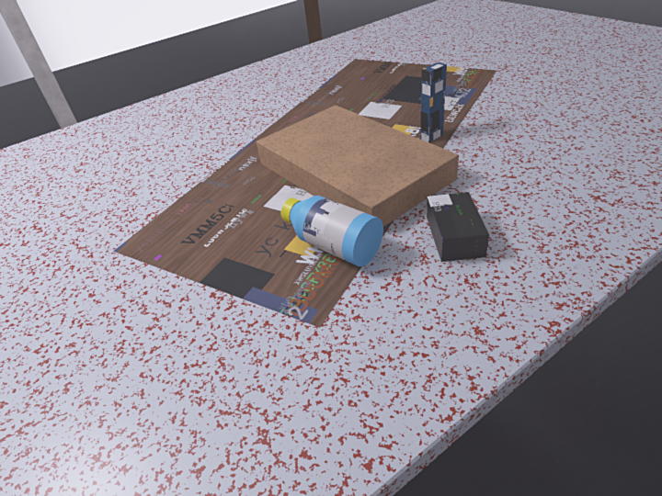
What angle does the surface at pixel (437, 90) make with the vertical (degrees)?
0°.
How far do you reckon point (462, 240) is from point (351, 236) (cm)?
11.8 centimeters.
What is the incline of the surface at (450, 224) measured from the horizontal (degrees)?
0°.
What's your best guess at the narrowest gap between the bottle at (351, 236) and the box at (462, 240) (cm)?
5.8 centimeters.
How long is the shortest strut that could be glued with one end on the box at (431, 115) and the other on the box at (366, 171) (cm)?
5.2 centimeters.
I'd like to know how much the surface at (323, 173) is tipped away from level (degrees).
1°.
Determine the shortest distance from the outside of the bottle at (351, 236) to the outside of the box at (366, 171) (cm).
1.4 centimeters.
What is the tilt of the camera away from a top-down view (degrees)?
49°.
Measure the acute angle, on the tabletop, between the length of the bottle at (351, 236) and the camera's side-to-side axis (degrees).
39°.
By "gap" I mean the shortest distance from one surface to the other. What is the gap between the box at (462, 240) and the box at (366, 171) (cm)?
2.6 centimeters.
